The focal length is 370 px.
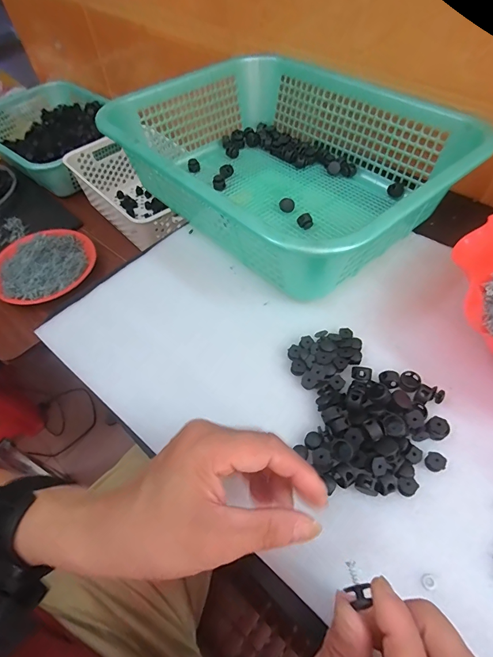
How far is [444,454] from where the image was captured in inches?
11.54

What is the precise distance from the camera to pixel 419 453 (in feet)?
0.946

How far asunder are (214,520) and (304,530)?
5.2 cm

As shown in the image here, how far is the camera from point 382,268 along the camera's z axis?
407mm

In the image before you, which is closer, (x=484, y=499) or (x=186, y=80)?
(x=484, y=499)

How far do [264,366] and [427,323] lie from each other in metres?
0.166

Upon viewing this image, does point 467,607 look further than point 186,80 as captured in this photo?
No

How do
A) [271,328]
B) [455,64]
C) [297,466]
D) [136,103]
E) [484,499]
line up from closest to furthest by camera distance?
[297,466], [484,499], [271,328], [455,64], [136,103]

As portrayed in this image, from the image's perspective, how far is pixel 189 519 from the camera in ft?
0.644

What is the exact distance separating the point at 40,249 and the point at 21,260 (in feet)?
0.132

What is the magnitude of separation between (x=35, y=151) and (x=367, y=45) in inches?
31.00

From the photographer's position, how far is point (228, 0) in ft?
1.858

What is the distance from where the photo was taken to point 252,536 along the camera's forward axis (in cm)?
20.4

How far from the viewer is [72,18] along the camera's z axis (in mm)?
948

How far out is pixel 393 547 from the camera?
25.9 centimetres

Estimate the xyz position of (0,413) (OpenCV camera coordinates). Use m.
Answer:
(-0.656, 0.228, 0.991)

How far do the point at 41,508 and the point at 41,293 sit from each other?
1.747ft

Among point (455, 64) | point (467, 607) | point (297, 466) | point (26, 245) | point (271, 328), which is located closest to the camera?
point (297, 466)

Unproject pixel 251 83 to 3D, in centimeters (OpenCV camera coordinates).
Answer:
(0.8, -36.9, 56.6)

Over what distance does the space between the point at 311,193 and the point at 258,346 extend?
0.812 feet

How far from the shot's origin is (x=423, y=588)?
0.801 feet

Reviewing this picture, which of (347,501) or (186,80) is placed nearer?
(347,501)

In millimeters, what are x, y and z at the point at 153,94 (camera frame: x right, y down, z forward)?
(-121, -306, 491)
